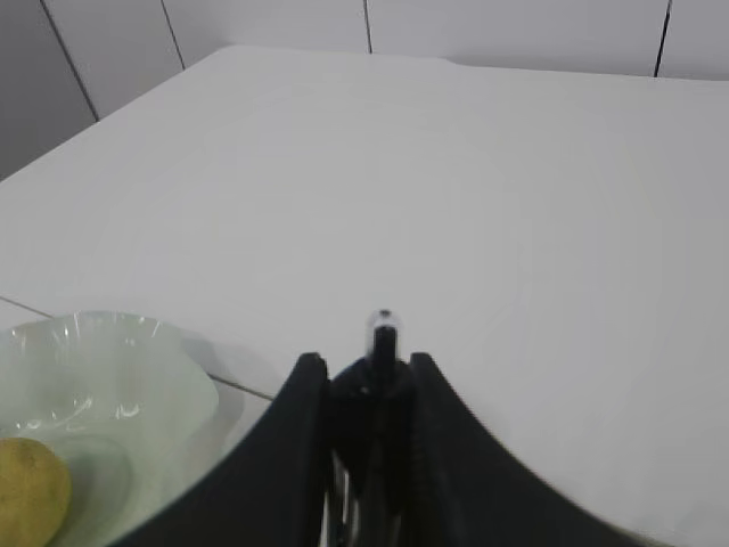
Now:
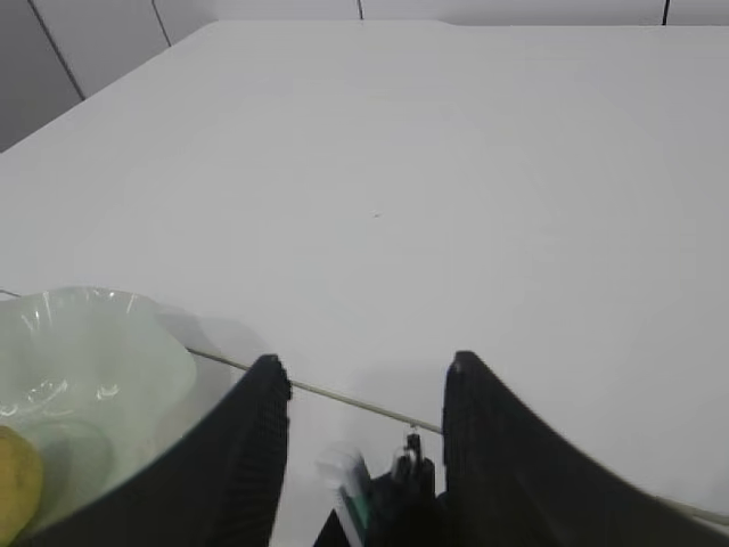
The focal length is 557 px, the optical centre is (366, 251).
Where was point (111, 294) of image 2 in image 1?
[140, 319]
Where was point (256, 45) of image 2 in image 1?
[270, 73]
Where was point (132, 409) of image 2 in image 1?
[153, 429]
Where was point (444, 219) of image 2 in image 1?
[448, 257]
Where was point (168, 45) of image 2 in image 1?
[182, 68]
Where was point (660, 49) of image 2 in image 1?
[654, 100]
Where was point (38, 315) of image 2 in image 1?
[67, 335]
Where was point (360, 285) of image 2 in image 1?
[368, 317]
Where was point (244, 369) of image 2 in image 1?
[257, 394]
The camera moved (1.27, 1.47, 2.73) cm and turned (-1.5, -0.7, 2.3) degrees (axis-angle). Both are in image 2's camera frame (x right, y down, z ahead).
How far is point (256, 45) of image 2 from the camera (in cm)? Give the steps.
In image 1: (270, 73)
Lens distortion: small
Corrected for the turn = (270, 73) rotated by (1.5, 0.7, -2.3) degrees = (269, 61)
Shift in y = 61 - 45 = 16 px
Pixels from centre = 61 - 251 = -190 px
Depth = (focal length × move down - pixels from centre × move ahead) / shift = (557 × 1.47 - (-190) × 2.73) / 16 = (818.79 - (-518.7)) / 16 = 1337.49 / 16 = 83.6 cm
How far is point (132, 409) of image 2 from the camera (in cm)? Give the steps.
In image 1: (153, 429)
Lens distortion: small
Corrected for the turn = (153, 429) rotated by (1.5, 0.7, -2.3) degrees = (169, 420)
Shift in x = 169 - 132 = 37 px
Pixels from centre = 169 - 366 = -197 px
Depth = (focal length × move right - pixels from centre × move ahead) / shift = (557 × 1.27 - (-197) × 2.73) / 37 = (707.39 - (-537.81)) / 37 = 1245.2 / 37 = 33.7 cm
